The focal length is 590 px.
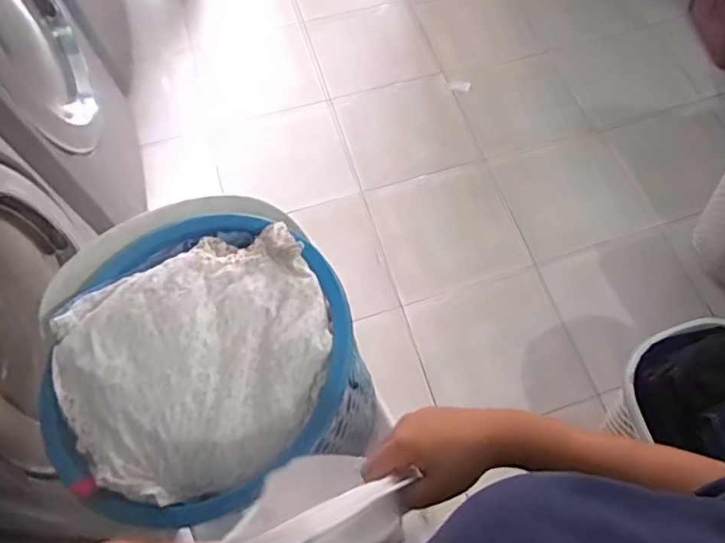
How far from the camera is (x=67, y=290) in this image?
2.855 ft

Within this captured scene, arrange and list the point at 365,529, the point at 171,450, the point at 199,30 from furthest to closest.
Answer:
the point at 199,30 → the point at 171,450 → the point at 365,529

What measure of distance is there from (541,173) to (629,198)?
0.28 metres

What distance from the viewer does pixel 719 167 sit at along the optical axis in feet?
5.03

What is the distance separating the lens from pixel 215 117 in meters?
1.90

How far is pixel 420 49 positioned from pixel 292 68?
17.15 inches

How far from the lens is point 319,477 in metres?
0.54

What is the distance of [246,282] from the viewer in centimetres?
75.6

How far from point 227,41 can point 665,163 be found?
1532mm

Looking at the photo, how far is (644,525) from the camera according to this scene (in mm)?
288

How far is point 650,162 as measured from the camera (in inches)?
64.13

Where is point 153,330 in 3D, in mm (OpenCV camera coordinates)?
(-237, 68, 738)

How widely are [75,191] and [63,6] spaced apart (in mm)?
525

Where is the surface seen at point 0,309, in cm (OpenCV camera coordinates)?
(-62.3, 6.5, 115.1)

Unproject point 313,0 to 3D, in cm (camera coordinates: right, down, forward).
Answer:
(-16.7, -99.1, 217.2)

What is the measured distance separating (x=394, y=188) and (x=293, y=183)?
1.009 feet

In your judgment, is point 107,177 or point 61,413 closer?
point 61,413

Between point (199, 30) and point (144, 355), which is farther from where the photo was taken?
point (199, 30)

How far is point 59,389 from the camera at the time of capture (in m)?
0.74

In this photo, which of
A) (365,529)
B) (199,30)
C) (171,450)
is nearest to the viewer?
(365,529)

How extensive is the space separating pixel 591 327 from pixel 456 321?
344mm

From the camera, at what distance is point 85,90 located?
155.6 cm

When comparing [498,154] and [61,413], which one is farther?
[498,154]
